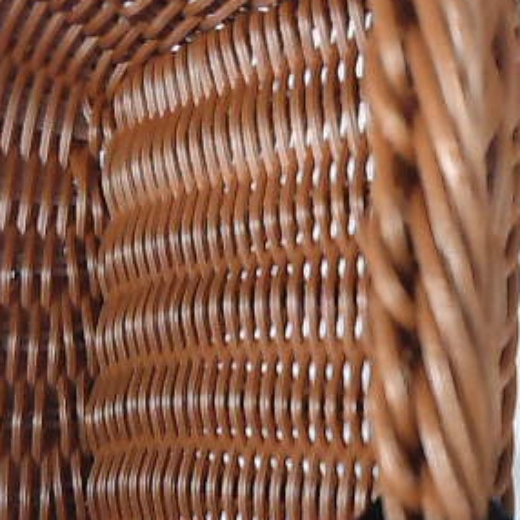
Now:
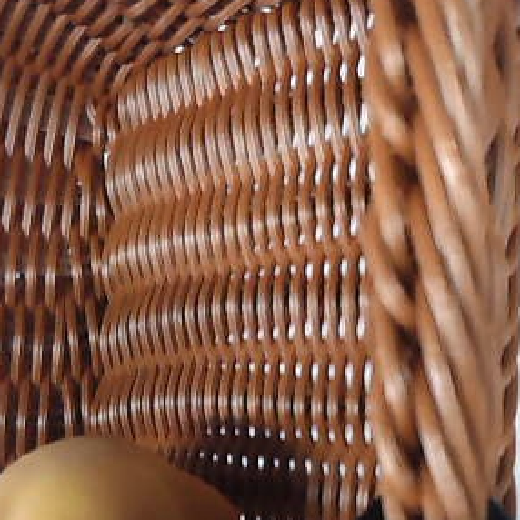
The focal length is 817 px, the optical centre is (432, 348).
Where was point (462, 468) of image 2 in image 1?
moved
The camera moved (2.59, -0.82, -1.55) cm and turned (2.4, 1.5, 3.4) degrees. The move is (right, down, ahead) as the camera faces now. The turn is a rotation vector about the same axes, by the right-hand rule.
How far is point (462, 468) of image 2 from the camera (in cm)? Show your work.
Same point in image 1: it moved, so can't triangulate
Depth: about 10.4 cm
